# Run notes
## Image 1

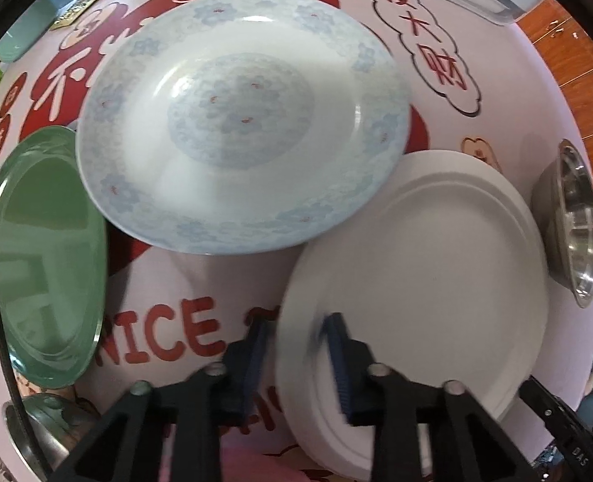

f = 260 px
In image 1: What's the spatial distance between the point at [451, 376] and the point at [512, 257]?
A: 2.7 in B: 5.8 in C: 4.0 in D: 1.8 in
C

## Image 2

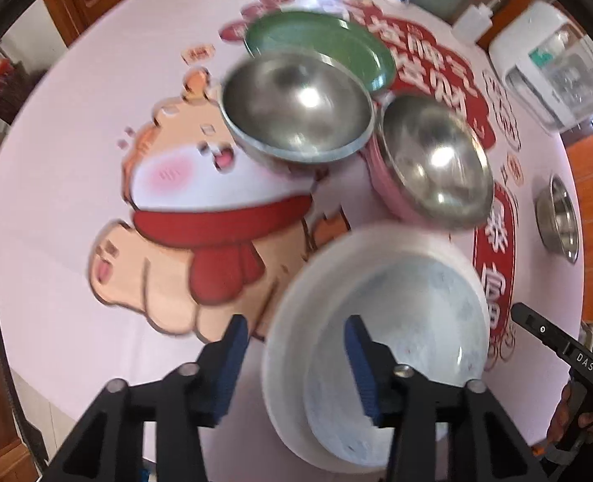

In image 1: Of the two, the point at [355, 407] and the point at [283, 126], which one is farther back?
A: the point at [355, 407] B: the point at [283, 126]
B

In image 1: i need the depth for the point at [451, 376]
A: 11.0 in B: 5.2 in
B

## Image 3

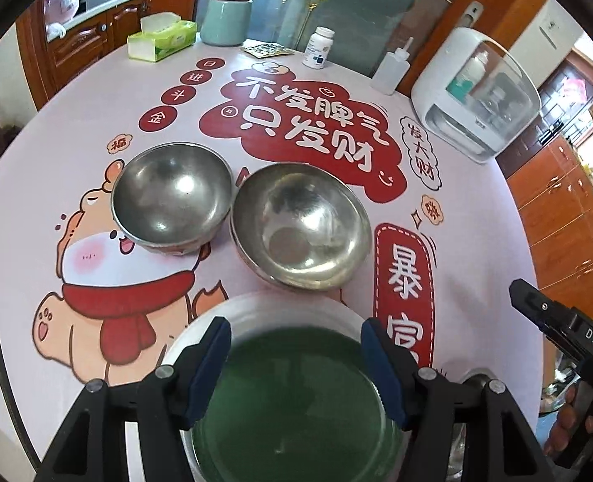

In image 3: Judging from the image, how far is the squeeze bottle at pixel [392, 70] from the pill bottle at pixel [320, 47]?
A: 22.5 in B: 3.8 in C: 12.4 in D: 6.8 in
D

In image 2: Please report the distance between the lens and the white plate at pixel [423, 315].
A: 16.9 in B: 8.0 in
B

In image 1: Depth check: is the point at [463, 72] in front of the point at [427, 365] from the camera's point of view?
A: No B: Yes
A

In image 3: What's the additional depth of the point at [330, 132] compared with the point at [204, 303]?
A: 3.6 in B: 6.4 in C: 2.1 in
B

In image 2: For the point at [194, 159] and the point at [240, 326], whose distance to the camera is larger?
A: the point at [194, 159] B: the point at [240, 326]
A

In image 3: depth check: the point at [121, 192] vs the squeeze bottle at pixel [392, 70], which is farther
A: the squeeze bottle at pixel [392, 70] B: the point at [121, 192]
A

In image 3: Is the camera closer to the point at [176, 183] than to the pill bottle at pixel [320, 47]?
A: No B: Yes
B

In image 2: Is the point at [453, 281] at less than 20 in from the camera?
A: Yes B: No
A

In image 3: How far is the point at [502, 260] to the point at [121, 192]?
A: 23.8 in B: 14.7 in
A

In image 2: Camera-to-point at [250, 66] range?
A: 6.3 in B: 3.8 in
A

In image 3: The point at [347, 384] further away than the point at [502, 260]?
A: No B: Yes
A

